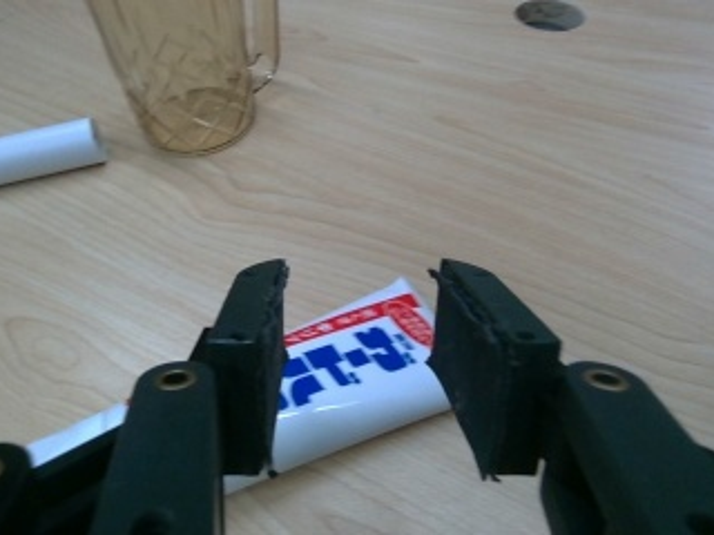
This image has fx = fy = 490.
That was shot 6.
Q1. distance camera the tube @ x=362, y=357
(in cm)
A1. 17.5 centimeters

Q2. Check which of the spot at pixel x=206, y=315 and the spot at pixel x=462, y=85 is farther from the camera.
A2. The spot at pixel x=462, y=85

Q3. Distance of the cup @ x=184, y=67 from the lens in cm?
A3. 24.1 centimeters

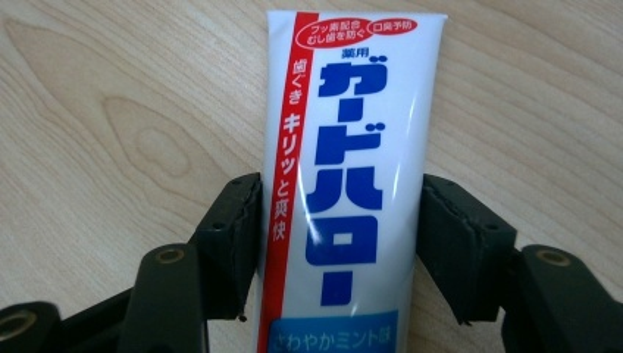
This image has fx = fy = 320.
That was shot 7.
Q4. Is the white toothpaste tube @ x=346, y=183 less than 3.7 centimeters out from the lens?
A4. No

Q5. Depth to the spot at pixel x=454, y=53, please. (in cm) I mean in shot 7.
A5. 11.4 centimeters

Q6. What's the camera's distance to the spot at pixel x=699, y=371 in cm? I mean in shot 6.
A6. 19.9 centimeters

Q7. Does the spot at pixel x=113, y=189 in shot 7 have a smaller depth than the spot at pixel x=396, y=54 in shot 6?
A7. Yes

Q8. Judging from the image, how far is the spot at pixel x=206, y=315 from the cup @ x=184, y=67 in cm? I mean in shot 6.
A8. 12.9 centimeters

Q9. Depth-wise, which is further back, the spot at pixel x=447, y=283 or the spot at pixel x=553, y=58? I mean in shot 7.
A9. The spot at pixel x=553, y=58

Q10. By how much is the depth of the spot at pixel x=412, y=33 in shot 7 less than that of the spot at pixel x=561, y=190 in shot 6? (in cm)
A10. 16.1 centimeters

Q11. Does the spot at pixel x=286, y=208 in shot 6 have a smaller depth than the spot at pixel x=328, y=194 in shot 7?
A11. No

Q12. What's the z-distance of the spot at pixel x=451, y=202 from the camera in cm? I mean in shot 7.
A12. 7.6 centimeters

